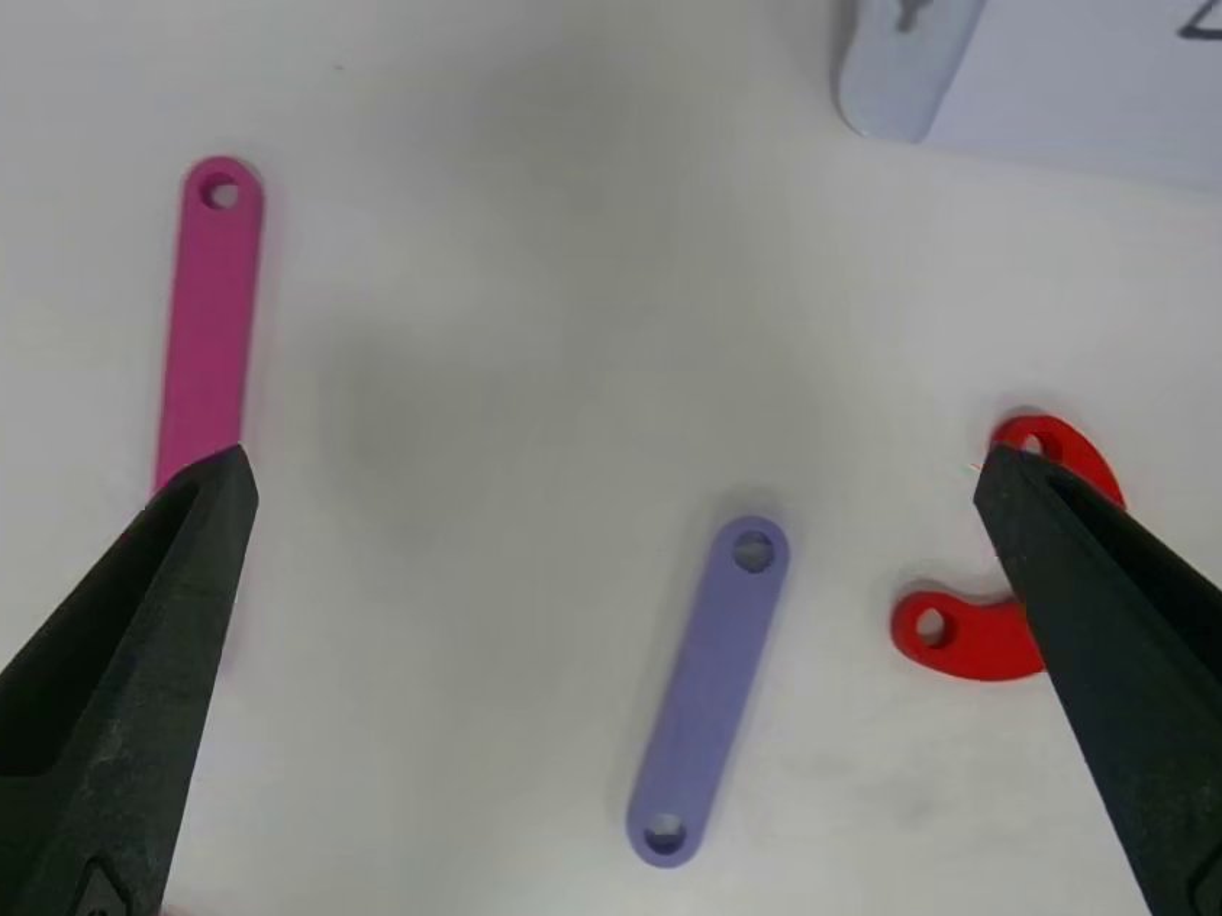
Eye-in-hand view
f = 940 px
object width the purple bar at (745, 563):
1.9 centimetres
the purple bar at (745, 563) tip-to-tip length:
8.9 centimetres
